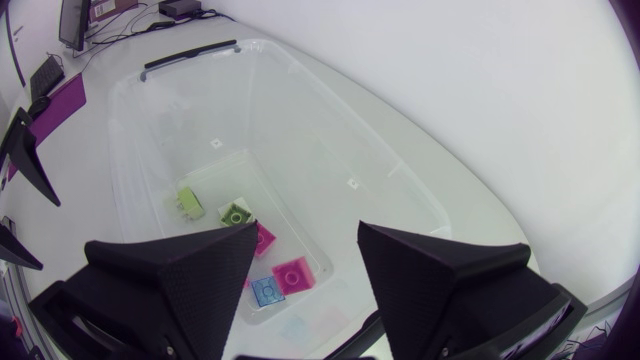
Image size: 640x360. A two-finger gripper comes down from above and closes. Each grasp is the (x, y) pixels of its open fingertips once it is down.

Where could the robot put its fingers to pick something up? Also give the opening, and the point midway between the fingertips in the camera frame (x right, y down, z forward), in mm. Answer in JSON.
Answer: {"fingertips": [[248, 291], [317, 275]], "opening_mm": 88, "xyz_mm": [-33, 140, 249]}

